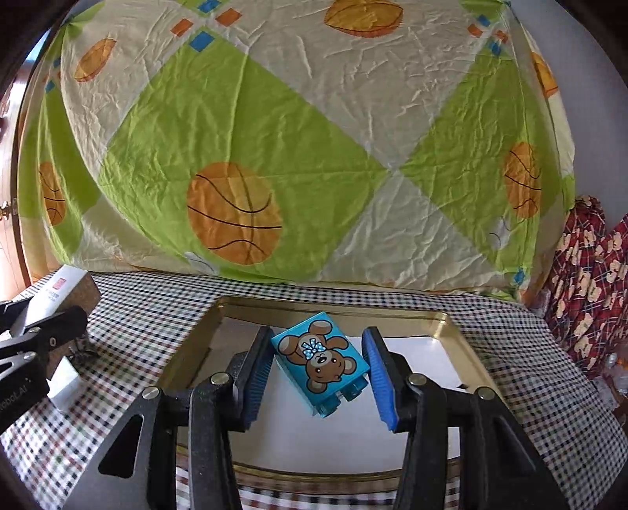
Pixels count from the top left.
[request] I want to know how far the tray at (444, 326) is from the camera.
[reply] 27.1 centimetres
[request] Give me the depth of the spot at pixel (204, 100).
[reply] 26.9 centimetres
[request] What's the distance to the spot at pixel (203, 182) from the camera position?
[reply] 31.9 centimetres
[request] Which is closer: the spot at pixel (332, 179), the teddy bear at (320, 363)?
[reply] the teddy bear at (320, 363)
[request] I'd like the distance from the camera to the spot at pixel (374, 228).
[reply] 36.1 centimetres
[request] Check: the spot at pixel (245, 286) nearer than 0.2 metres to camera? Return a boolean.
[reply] false
